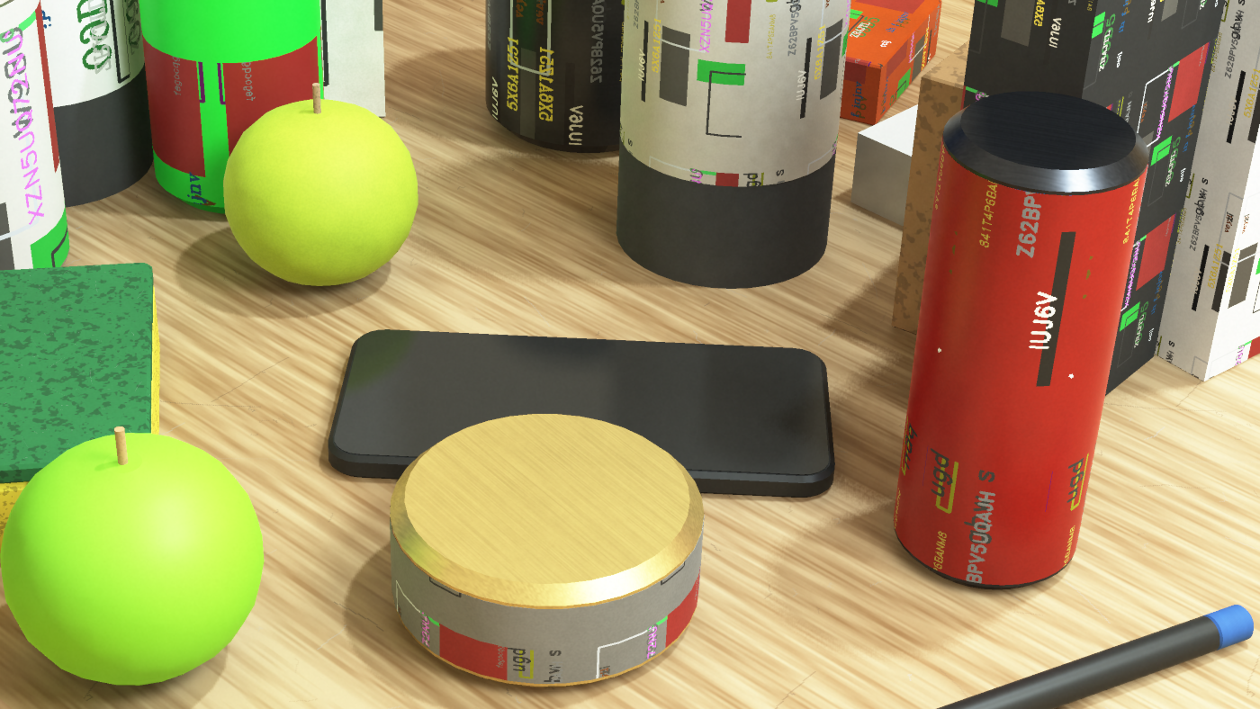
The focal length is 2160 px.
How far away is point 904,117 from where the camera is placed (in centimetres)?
79.7

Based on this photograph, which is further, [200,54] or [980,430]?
[200,54]

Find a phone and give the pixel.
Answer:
[634,386]

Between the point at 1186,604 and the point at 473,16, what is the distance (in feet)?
1.468

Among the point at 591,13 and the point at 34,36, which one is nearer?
the point at 34,36

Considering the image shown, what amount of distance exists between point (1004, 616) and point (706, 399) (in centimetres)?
12.2

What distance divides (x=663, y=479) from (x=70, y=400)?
0.565 ft

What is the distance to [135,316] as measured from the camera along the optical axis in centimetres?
65.5

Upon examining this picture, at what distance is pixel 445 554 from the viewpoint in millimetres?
558

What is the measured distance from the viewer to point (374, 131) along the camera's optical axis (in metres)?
0.714

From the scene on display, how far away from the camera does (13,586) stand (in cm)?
53.8

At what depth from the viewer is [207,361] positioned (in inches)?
27.34

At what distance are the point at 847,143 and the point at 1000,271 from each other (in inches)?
11.62

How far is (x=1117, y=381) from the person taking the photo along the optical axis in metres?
0.698

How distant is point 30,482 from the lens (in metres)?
0.551

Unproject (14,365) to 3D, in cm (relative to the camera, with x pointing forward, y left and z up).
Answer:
(63.0, 18.0, -0.3)

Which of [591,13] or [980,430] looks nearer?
[980,430]

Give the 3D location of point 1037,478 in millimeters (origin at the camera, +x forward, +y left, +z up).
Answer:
(585, -111, -34)
